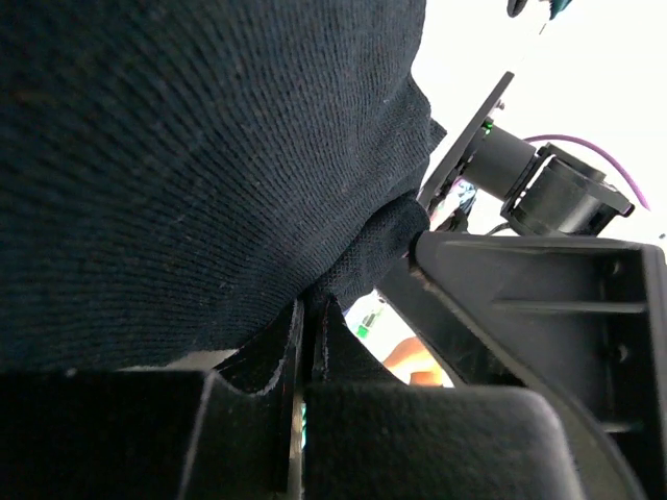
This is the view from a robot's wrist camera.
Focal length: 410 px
What's the depth of the surface at [256, 220] in this frame in inches?
3.9 in
How far into the scene is the surface at [472, 394], counting from the camera in inches?
1.3 in
What distance separates the surface at [256, 220] from the surface at [634, 478] in inches?
5.5 in
What depth does the camera see the surface at [417, 148] at in inches?
5.9 in
Now find how far the surface at [472, 394] is from the surface at [617, 442]. [inches]
5.8 in
